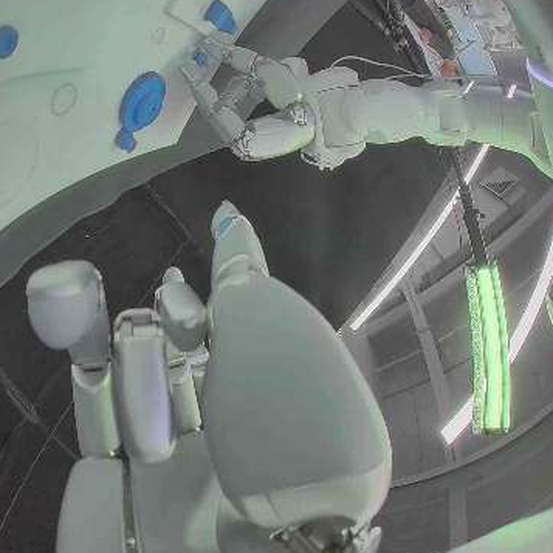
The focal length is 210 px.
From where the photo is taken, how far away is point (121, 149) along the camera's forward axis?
198 mm

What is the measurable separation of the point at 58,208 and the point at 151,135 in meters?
0.155

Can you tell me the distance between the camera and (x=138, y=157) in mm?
259

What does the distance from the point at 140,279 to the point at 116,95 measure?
655 mm

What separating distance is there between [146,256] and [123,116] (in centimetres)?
65.6

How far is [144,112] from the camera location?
170 millimetres

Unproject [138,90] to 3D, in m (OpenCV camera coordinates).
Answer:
(-0.128, -0.156, 0.150)

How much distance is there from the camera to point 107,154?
0.180 meters

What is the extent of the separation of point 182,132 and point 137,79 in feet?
0.697

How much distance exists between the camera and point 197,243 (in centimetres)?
92.2

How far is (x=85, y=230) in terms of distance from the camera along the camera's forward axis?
1.702 ft

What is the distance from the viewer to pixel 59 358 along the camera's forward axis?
0.378 m

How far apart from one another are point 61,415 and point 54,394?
5.8 centimetres

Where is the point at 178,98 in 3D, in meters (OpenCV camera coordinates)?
(-0.129, -0.211, 0.242)

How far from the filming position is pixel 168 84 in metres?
0.197

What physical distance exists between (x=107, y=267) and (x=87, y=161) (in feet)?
1.864

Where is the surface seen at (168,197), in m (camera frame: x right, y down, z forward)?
(-0.465, -0.290, 0.816)

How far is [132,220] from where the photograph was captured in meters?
0.685
